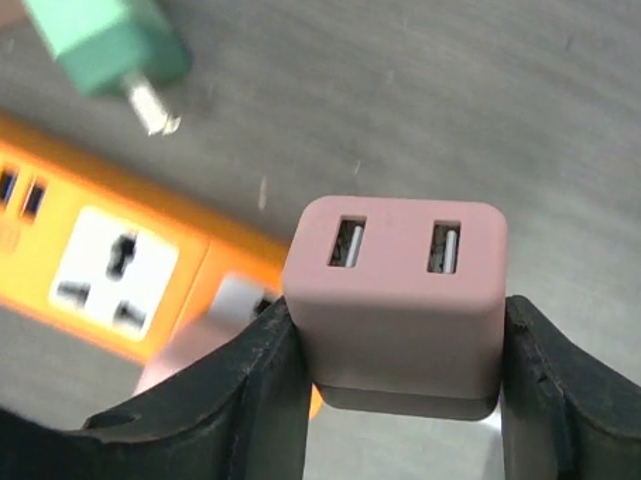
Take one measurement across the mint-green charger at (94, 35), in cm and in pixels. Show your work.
True size ≈ 3.7 cm
Endpoints: (55, 60), (153, 0)
Size in the image = √((153 - 55)² + (60 - 0)²) = 115 px
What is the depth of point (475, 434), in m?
0.248
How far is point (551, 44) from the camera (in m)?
0.221
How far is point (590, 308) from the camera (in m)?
0.241
